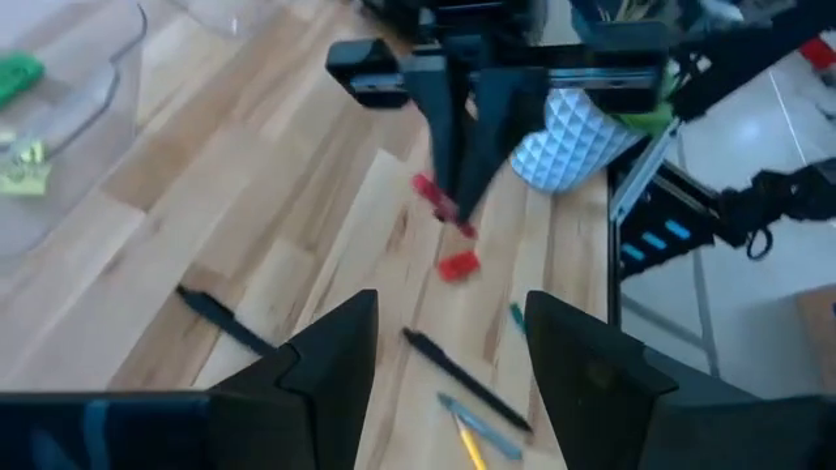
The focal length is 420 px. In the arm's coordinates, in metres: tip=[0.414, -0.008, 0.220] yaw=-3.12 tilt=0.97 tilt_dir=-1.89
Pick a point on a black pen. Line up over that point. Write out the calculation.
Black pen: at (422, 344)
Going straight down, the gripper lands at: (287, 423)
Gap right in the image ≈ 0.102 m
Gap up in the image ≈ 0.069 m
Image right, in the arm's axes = (cos(yaw), sin(yaw)) = (cos(-3.12), sin(-3.12)) = (-1.000, -0.022)
Image up, in the arm's axes = (-sin(yaw), cos(yaw)) = (0.022, -1.000)
Move = gap right · image right + gap up · image up = 0.102 · (-1.000, -0.022) + 0.069 · (0.022, -1.000) = (-0.100, -0.071) m
Goal = tip + move = (0.414, -0.008) + (-0.100, -0.071) = (0.314, -0.079) m
Distance to move = √((-0.100)² + (-0.071)²) = 0.123 m
Lined up before moving (within 0.02 m)? 0.123 ≥ 0.02, so no
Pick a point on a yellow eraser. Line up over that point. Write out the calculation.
Yellow eraser: at (24, 178)
Going straight down, the gripper lands at: (287, 423)
Gap right in the image ≈ -0.201 m
Gap up in the image ≈ 0.141 m
Image right, in the arm's axes = (cos(yaw), sin(yaw)) = (cos(-3.12), sin(-3.12)) = (-1.000, -0.022)
Image up, in the arm's axes = (-sin(yaw), cos(yaw)) = (0.022, -1.000)
Move = gap right · image right + gap up · image up = -0.201 · (-1.000, -0.022) + 0.141 · (0.022, -1.000) = (0.204, -0.137) m
Goal = tip + move = (0.414, -0.008) + (0.204, -0.137) = (0.618, -0.145) m
Distance to move = √(0.204² + (-0.137)²) = 0.246 m
Lined up before moving (within 0.02 m)? 0.246 ≥ 0.02, so no
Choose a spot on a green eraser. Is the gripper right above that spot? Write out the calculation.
Green eraser: at (28, 65)
Going straight down, the gripper lands at: (287, 423)
Gap right in the image ≈ -0.228 m
Gap up in the image ≈ 0.228 m
Image right, in the arm's axes = (cos(yaw), sin(yaw)) = (cos(-3.12), sin(-3.12)) = (-1.000, -0.022)
Image up, in the arm's axes = (-sin(yaw), cos(yaw)) = (0.022, -1.000)
Move = gap right · image right + gap up · image up = -0.228 · (-1.000, -0.022) + 0.228 · (0.022, -1.000) = (0.233, -0.223) m
Goal = tip + move = (0.414, -0.008) + (0.233, -0.223) = (0.647, -0.231) m
Distance to move = √(0.233² + (-0.223)²) = 0.323 m
Lined up (within 0.02 m)? 0.323 ≥ 0.02, so no
